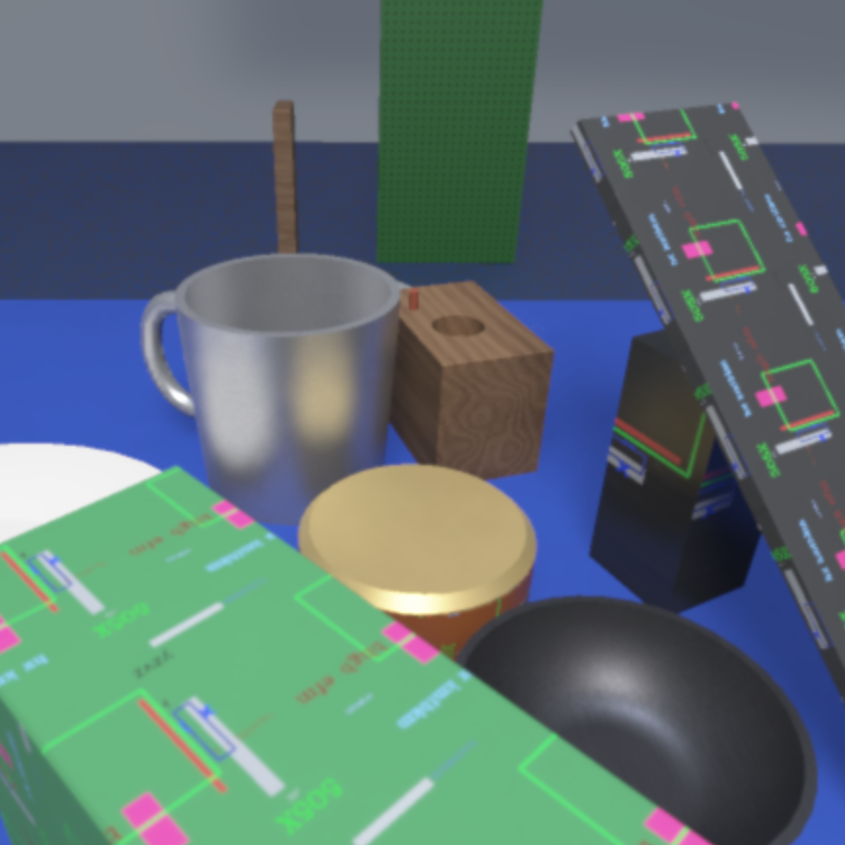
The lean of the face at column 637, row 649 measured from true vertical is 31°.
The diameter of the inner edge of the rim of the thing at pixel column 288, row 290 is 84 mm.
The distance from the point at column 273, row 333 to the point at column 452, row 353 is 86 mm.
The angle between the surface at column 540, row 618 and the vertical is 16°.
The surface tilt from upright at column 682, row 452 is 0°.
